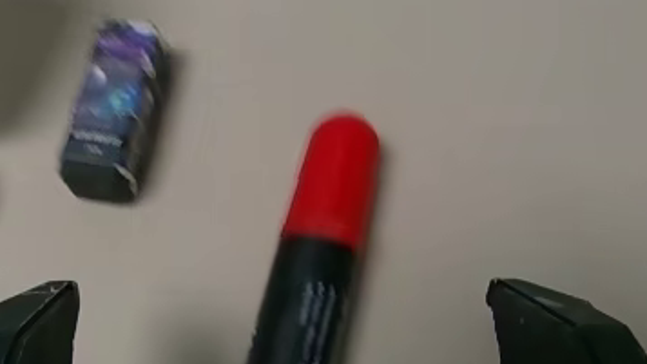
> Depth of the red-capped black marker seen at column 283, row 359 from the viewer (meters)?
0.140
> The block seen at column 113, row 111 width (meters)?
0.021
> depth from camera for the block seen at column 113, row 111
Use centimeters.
16.6
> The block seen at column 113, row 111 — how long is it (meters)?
0.045
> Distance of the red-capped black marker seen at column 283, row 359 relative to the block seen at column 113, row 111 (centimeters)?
7.1
